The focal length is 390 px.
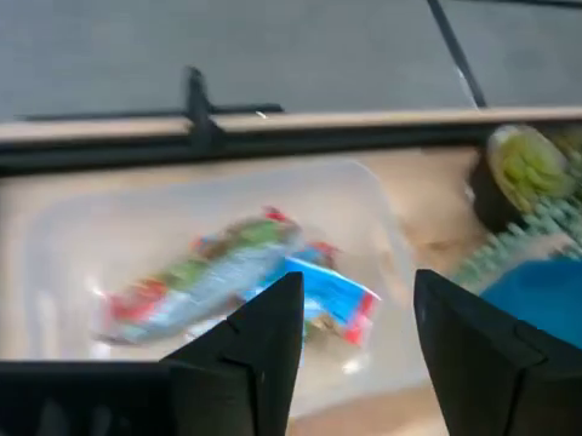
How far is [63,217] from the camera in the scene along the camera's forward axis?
0.29 metres

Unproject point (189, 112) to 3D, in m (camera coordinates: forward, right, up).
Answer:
(0.317, -0.079, 0.083)

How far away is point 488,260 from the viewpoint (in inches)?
12.29

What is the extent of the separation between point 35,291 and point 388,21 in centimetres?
185.8

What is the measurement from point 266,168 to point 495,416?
11.25 inches

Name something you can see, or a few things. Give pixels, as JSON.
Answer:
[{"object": "clear tub", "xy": [178, 230]}]

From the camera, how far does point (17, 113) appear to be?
1241 millimetres

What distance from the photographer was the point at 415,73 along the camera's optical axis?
1659mm

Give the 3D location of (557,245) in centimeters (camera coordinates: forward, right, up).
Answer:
(31.6, 22.8, -2.3)

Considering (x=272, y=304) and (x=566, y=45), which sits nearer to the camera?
(x=272, y=304)

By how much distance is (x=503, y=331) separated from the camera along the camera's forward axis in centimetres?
6.6

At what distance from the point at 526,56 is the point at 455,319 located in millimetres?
2296

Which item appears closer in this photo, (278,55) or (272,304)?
(272,304)

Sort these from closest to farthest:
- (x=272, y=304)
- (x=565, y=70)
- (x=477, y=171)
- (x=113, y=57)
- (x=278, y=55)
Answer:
(x=272, y=304)
(x=477, y=171)
(x=113, y=57)
(x=278, y=55)
(x=565, y=70)

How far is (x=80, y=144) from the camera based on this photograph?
11.99 inches

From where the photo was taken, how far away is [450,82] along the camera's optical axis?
1684mm

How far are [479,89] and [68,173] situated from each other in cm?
182.6

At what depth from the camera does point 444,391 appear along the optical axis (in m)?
0.08
